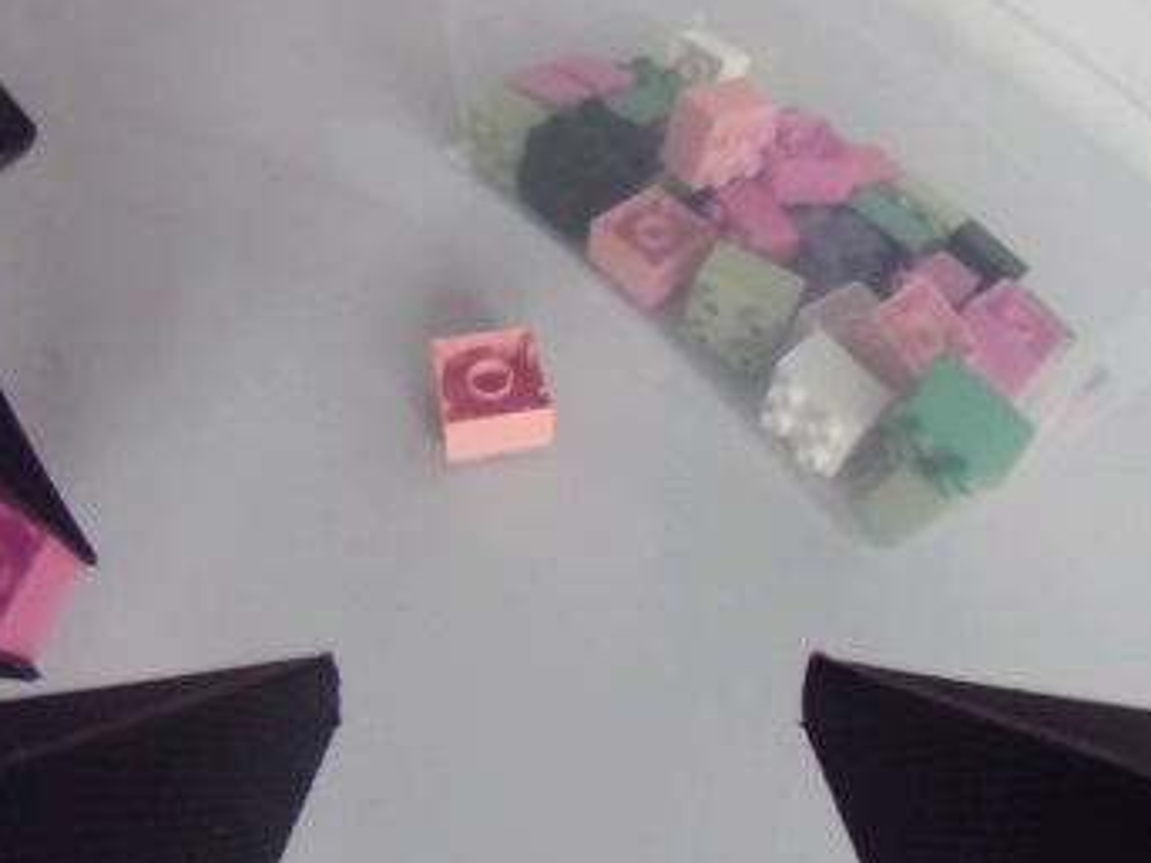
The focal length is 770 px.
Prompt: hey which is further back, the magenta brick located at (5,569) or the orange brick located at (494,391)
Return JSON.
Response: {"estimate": "orange brick"}

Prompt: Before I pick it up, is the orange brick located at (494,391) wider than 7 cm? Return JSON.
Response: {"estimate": false}

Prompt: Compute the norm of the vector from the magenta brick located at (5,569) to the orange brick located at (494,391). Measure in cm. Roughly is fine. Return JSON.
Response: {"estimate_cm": 14}

